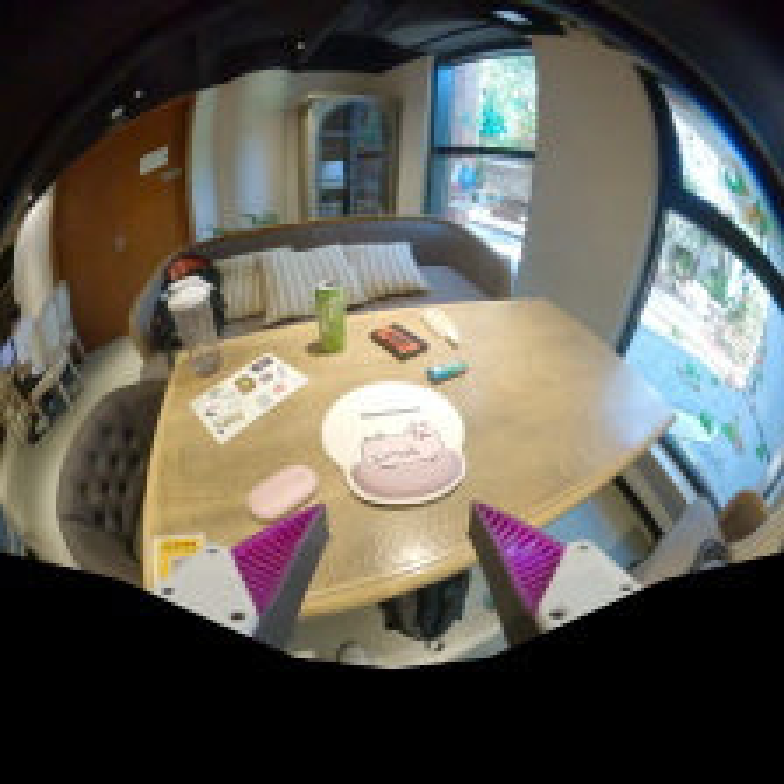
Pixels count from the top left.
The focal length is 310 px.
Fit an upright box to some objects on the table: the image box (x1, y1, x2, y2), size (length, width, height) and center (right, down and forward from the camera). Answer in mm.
white cat mouse pad: [322, 382, 466, 504]; [243, 219, 17]; [10, 67, 478] mm

